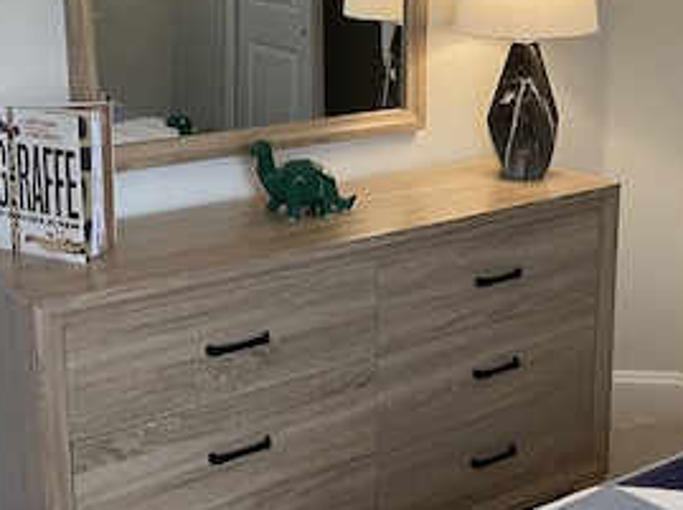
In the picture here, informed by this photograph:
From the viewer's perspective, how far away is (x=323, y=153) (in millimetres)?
2883

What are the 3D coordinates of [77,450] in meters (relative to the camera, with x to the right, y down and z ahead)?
(-0.45, 0.33, 2.20)

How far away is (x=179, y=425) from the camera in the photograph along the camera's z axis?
2.31 m

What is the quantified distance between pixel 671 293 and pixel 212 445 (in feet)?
5.50

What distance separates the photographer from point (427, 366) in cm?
265

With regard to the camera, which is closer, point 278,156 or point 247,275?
point 247,275

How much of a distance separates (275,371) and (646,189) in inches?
59.5

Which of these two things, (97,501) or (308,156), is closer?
(97,501)

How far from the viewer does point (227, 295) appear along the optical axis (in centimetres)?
231

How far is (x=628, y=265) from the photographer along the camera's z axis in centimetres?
355

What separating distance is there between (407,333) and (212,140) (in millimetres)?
573

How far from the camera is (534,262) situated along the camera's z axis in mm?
2804

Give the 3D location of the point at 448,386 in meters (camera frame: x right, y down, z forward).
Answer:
(0.23, 0.28, 2.70)

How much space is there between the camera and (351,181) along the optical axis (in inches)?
116

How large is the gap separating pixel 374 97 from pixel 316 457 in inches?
34.8

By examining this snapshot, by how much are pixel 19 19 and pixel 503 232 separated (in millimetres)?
1085

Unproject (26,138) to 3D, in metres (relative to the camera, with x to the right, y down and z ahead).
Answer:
(-0.57, -0.22, 2.34)

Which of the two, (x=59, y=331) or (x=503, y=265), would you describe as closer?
(x=59, y=331)

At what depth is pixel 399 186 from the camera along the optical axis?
2909 mm

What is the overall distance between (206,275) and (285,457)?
0.43 metres

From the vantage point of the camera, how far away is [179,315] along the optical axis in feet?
7.42
